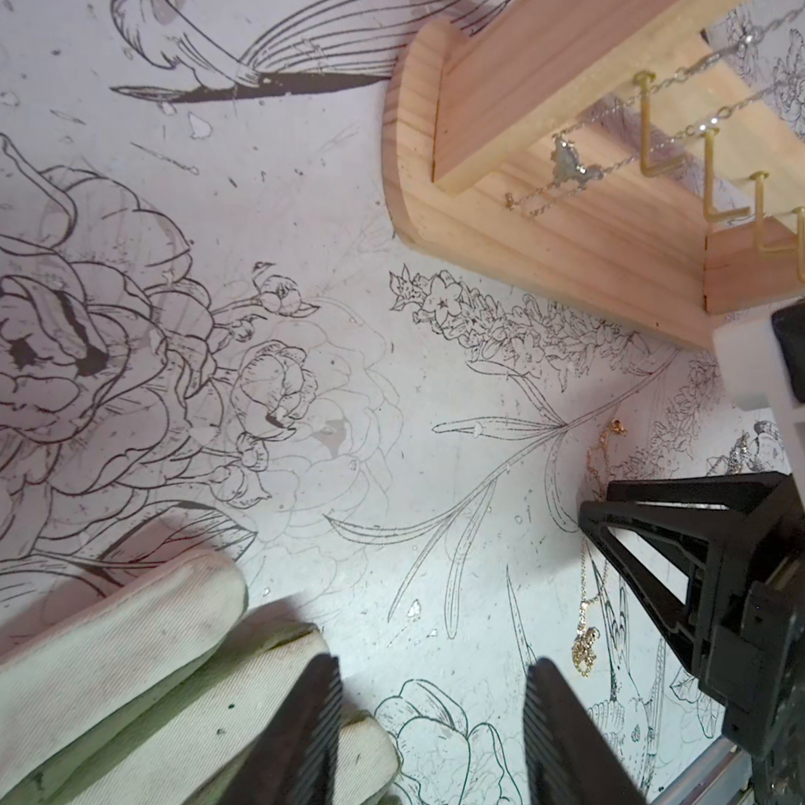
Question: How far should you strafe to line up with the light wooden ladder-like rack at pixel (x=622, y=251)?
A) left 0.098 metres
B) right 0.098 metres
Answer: B) right 0.098 metres

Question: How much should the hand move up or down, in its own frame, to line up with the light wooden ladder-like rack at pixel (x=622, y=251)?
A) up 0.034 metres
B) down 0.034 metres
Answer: A) up 0.034 metres

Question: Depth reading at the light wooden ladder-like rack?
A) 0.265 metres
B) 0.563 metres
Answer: A) 0.265 metres

